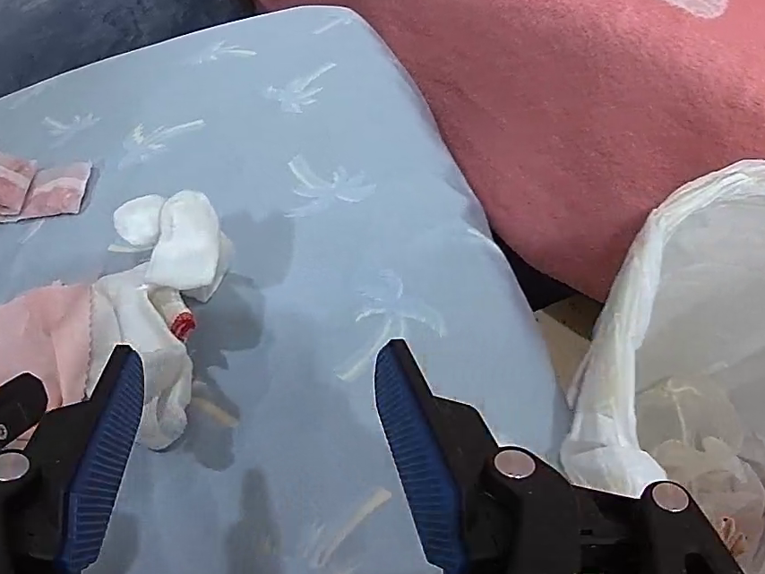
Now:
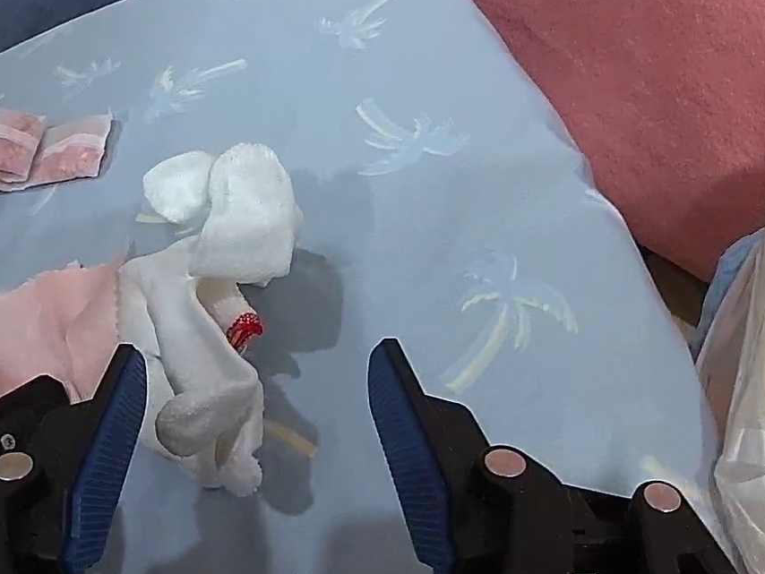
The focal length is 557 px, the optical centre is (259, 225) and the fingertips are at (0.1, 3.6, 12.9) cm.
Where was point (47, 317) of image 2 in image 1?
[34, 322]
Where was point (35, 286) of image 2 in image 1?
[25, 299]
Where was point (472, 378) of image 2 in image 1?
[359, 372]
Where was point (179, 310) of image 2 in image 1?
[137, 312]
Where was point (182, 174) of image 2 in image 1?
[142, 211]
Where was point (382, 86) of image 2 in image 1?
[312, 144]
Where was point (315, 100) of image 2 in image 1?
[256, 156]
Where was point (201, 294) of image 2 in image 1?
[152, 299]
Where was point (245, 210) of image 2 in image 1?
[185, 237]
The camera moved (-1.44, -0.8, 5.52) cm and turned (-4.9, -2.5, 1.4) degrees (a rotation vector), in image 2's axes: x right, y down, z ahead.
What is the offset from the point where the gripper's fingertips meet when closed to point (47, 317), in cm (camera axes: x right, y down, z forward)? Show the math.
In image 1: (34, 322)
Lens distortion: too large to triangulate
Depth ≈ 20.5 cm
Right of the camera ≈ -8.3 cm
Down from the camera ≈ 3.6 cm
From the fingertips = (right, down, depth) − fingertips = (-8.3, 3.6, 20.5) − (0.1, 3.6, 12.9) = (-8.4, 0.0, 7.6) cm
Between the fingers? no
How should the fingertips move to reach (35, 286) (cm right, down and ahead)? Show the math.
In image 1: (25, 299)
Lens distortion: too large to triangulate
Depth ≈ 21.6 cm
Right of the camera ≈ -9.2 cm
Down from the camera ≈ 2.5 cm
From the fingertips = (right, down, depth) − fingertips = (-9.2, 2.5, 21.6) − (0.1, 3.6, 12.9) = (-9.3, -1.1, 8.7) cm
Between the fingers? no
